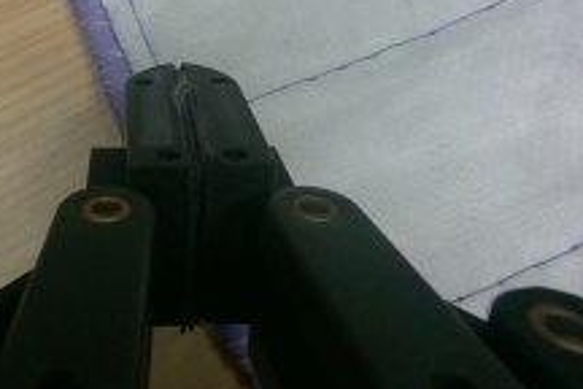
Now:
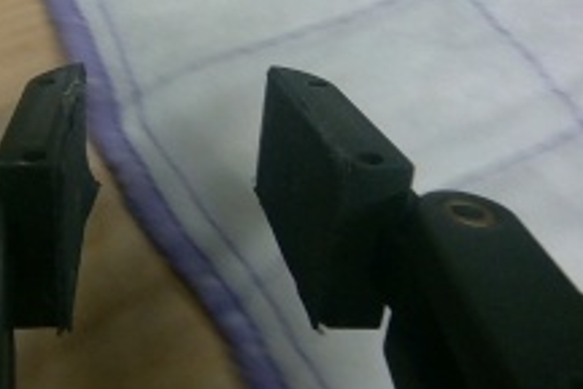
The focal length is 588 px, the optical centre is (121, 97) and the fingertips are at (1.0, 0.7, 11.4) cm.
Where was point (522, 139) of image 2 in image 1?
out of view
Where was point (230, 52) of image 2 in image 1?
[291, 82]
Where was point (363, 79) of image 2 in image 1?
[457, 109]
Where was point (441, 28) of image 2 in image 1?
[561, 38]
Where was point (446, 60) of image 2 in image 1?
[568, 80]
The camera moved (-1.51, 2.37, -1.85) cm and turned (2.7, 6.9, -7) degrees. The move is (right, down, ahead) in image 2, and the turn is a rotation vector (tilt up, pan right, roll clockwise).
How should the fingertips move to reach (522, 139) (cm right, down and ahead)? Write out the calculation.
Same point in image 1: out of view, so can't triangulate
Depth ≈ 12.9 cm
Right of the camera = (x - centre x) × depth / focal length = (522 - 121) × 12.9 / 588 = 8.8 cm
Down from the camera = (y - centre y) × depth / focal length = (139 - 97) × 12.9 / 588 = 0.9 cm
From the fingertips = (right, down, depth) - fingertips = (8.8, 0.9, 12.9) - (1.0, 0.7, 11.4) = (7.8, 0.2, 1.5) cm
Between the fingers? no
